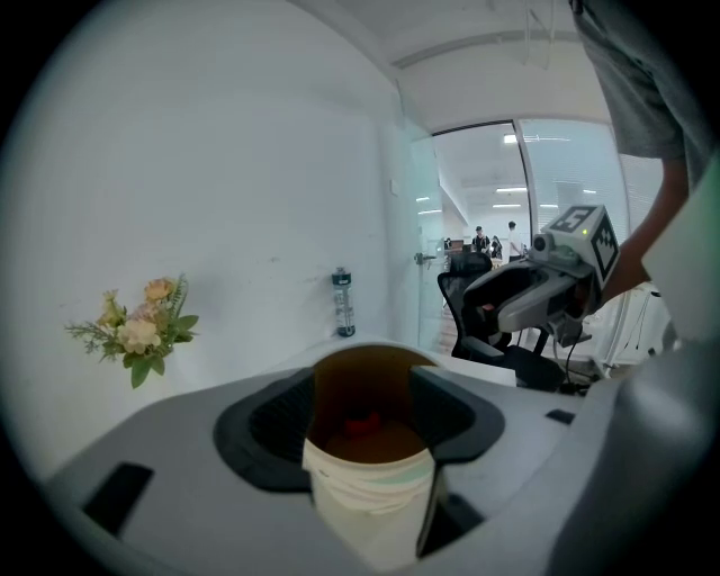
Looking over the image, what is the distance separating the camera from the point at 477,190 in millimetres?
3421

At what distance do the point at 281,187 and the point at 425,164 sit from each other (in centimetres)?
138.9

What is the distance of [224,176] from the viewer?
1.011 feet

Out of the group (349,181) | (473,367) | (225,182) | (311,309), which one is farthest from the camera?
(349,181)

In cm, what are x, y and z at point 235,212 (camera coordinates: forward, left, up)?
(34.9, 31.4, 18.5)

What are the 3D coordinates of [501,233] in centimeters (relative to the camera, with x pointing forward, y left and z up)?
(328.9, -335.4, 125.6)

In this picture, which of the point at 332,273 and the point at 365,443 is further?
the point at 332,273

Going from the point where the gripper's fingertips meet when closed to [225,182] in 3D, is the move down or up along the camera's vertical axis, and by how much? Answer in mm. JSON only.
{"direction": "up", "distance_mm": 309}

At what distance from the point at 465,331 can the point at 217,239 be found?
1.178 metres

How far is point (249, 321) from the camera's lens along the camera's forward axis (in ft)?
1.308

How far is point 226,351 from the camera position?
35.0 centimetres

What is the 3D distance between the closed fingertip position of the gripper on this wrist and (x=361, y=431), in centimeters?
24.4

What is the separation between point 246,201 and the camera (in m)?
0.366

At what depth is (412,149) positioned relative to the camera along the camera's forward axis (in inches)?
44.72

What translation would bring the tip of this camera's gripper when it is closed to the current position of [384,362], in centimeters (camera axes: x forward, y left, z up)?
(13.4, -2.7, -6.5)

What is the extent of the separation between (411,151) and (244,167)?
1.307m

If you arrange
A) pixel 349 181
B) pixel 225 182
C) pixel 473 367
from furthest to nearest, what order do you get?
1. pixel 349 181
2. pixel 473 367
3. pixel 225 182

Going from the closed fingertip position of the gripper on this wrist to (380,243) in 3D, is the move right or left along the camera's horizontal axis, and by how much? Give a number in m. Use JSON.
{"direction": "right", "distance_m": 0.094}

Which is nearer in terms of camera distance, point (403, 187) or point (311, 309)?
point (311, 309)

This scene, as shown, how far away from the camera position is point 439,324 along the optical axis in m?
1.753

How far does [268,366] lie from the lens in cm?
44.1

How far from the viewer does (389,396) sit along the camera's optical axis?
0.833 ft

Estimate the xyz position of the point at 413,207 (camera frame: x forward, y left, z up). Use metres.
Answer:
(1.158, -0.386, 0.579)

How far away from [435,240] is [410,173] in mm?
685

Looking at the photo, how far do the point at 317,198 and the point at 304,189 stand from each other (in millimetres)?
58

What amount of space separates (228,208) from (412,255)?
109.5 cm

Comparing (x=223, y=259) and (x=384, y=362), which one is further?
(x=223, y=259)
